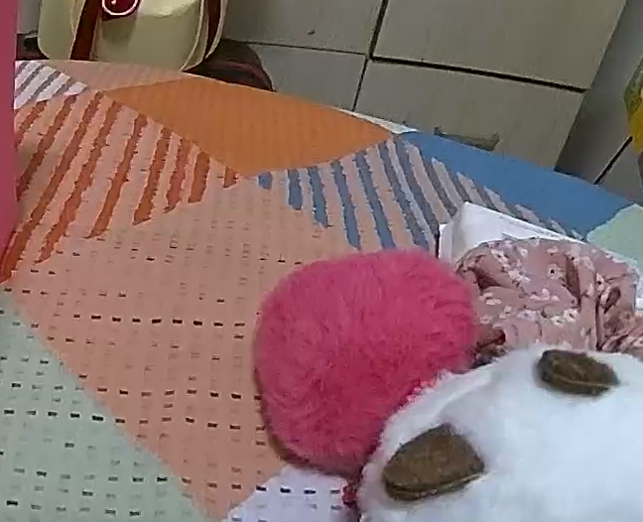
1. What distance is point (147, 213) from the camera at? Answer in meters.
0.283 m from the camera.
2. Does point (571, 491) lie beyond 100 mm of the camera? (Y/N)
Y
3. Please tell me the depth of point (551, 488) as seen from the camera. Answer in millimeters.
The depth is 127 mm.
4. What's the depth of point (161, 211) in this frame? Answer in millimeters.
It's about 287 mm away.
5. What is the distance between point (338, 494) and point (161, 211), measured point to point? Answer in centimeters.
Around 14.4 cm, point to point.
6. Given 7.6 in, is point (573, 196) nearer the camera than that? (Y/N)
N
